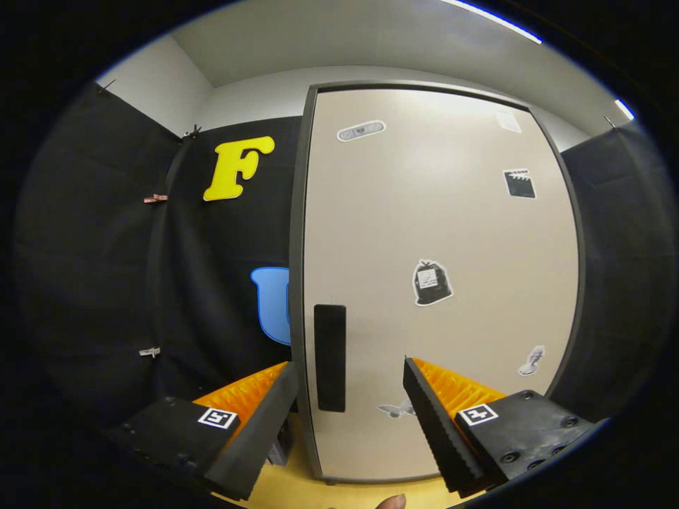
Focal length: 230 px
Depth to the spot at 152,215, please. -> The estimated depth of the spot at 152,215 from the camera is 0.674 metres.
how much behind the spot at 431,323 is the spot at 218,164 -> Along the depth axis, the spot at 218,164 lies beyond the spot at 431,323 by 0.573 metres.
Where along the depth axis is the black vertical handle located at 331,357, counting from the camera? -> The depth at the black vertical handle located at 331,357 is 0.208 metres.
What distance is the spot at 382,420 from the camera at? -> The distance from the camera to the spot at 382,420 is 0.198 metres.
